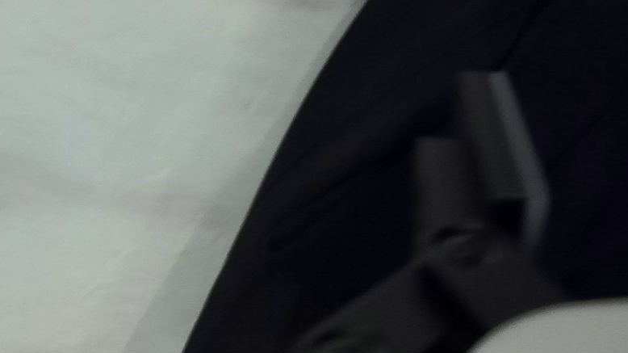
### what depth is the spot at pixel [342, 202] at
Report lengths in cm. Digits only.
22.3

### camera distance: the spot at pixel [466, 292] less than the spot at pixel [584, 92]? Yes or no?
yes

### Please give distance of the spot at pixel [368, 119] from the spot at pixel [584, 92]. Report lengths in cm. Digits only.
5.4

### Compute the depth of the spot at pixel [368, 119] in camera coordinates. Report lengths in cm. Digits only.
21.3

